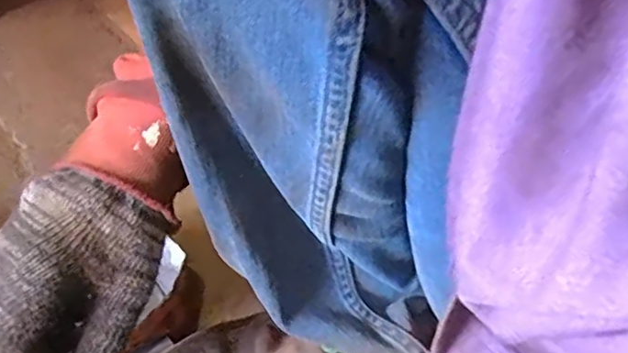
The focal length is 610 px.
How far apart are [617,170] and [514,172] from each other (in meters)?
0.026

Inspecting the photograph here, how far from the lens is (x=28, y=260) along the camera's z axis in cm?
29.0

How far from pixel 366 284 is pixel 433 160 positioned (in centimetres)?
13.1

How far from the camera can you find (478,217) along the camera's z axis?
0.650 ft

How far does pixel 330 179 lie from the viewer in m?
0.264

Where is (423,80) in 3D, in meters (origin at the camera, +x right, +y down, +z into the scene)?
(0.036, -0.034, 0.238)

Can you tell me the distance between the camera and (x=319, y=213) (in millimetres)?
289

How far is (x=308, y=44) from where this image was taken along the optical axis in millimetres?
207

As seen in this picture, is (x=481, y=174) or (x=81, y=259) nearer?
(x=481, y=174)

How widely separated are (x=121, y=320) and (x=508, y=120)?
0.747 ft

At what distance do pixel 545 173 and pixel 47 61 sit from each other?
0.742m

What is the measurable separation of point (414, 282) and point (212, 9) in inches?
8.71

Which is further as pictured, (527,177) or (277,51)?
(277,51)

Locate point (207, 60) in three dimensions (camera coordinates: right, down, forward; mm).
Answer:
(-40, -43, 228)

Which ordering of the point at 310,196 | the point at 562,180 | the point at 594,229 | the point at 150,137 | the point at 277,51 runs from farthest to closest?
1. the point at 150,137
2. the point at 310,196
3. the point at 277,51
4. the point at 562,180
5. the point at 594,229

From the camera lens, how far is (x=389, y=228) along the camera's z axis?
1.056 feet

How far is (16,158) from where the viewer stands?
61.9 cm

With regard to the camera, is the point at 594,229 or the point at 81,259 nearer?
the point at 594,229

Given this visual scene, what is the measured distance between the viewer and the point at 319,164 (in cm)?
25.9

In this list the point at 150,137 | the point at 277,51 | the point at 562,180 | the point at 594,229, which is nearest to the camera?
the point at 594,229

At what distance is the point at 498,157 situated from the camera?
7.58 inches

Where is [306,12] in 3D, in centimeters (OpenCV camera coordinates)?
(-0.4, -4.9, 19.5)

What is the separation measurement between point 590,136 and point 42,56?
75.2cm
